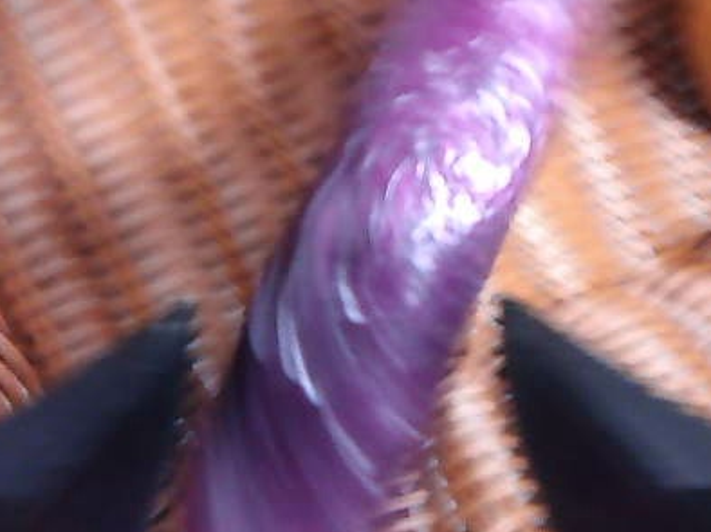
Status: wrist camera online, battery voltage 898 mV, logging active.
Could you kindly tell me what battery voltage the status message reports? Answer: 898 mV
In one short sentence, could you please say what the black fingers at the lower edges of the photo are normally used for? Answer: They are normally used for grasping and holding objects.
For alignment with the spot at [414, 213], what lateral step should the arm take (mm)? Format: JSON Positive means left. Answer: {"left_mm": -9}
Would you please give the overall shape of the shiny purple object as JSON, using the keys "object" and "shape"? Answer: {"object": "shiny purple object", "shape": "long and narrow"}
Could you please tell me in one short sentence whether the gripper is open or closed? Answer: The gripper is open, with its two jaws apart.
